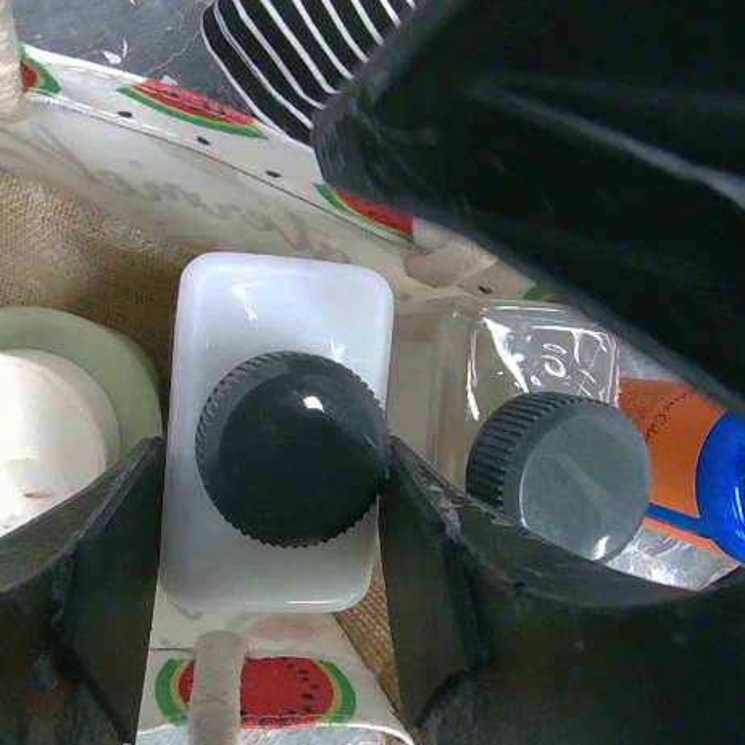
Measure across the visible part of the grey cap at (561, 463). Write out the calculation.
True size ≈ 3.5 cm
Edges: (482, 424), (648, 507)
Size in pixels = √((648 - 482)² + (507 - 424)²) = 186 px
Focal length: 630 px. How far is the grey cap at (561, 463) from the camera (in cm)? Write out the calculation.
Depth = focal length × true size / size in pixels = 630 × 3.5 / 186 = 11.9 cm
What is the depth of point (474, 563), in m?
0.078
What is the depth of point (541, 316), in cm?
14.0
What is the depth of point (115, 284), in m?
0.276
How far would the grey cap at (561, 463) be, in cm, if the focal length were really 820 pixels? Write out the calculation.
Depth = focal length × true size / size in pixels = 820 × 3.5 / 186 = 15.4 cm
